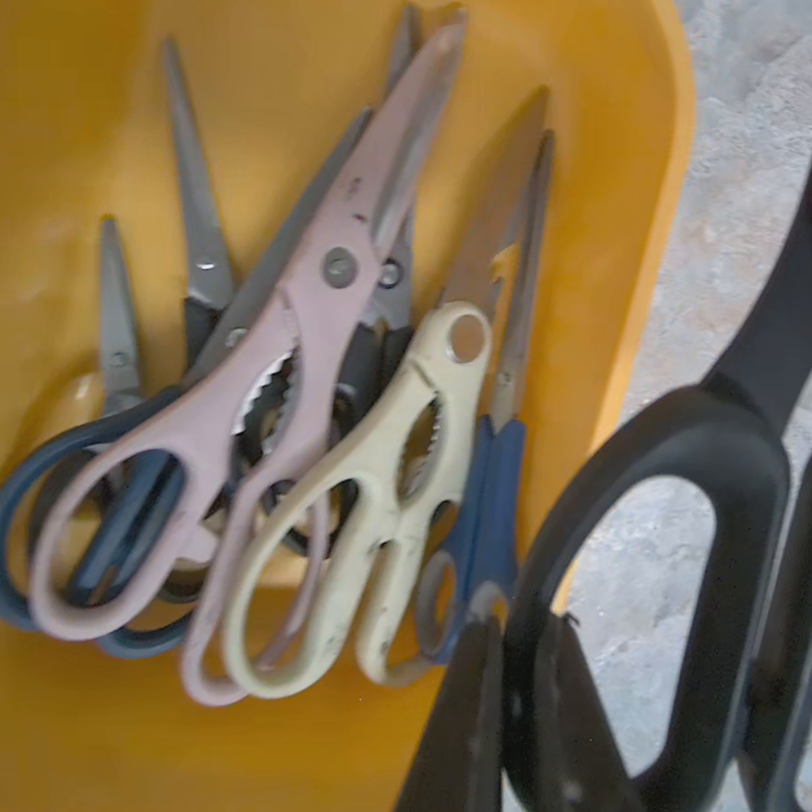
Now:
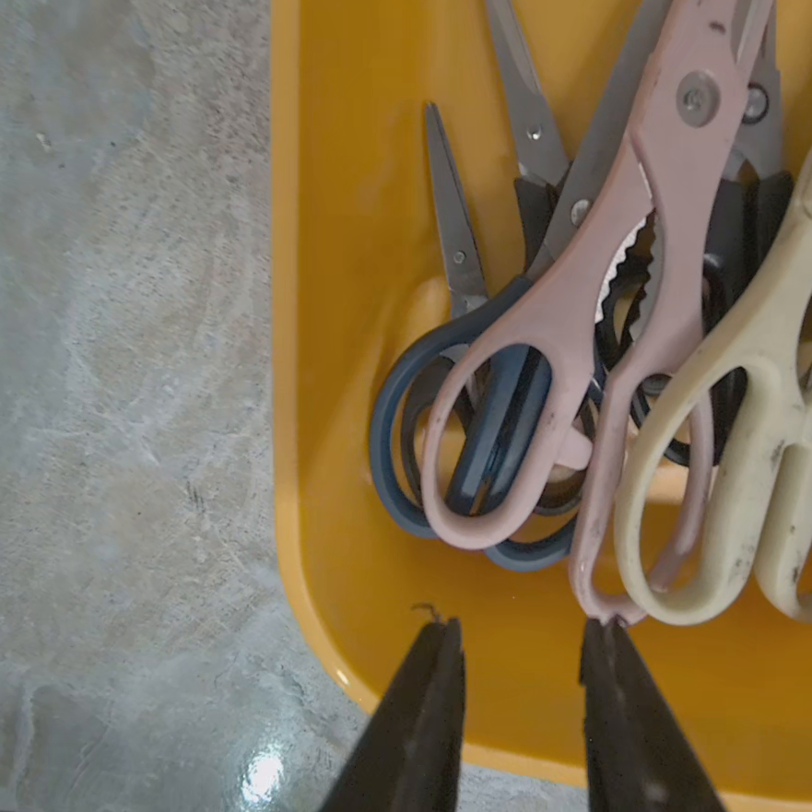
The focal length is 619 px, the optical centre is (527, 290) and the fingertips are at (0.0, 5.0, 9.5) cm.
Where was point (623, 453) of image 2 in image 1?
[245, 549]
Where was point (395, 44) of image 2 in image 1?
[74, 168]
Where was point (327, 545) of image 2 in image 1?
out of view
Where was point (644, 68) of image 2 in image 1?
[299, 237]
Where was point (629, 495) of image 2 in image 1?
[238, 587]
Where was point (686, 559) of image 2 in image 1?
[292, 639]
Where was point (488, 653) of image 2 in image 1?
[74, 750]
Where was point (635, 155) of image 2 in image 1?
[283, 303]
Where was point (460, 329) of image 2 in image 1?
[105, 429]
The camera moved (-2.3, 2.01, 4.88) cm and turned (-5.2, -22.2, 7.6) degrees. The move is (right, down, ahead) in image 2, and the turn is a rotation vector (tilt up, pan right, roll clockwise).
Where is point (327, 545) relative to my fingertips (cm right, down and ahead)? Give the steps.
Same point in image 1: out of view, so can't triangulate
Depth ≈ 14.1 cm
Right of the camera ≈ -4.5 cm
Down from the camera ≈ 5.4 cm
Offset = (right, down, depth) - fingertips = (-4.5, 5.4, 14.1) - (0.0, 5.0, 9.5) = (-4.5, 0.4, 4.6) cm
Is that point where the fingertips would close? no
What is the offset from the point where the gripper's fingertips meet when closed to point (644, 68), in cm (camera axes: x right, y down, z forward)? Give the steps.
Same point in image 1: (299, 237)
Lens distortion: small, but non-square pixels can throw off triangulation
Depth ≈ 15.1 cm
Right of the camera ≈ 2.9 cm
Down from the camera ≈ -5.1 cm
Offset = (right, down, depth) - fingertips = (2.9, -5.1, 15.1) - (0.0, 5.0, 9.5) = (2.9, -10.1, 5.6) cm
Is that point where the fingertips would close? no
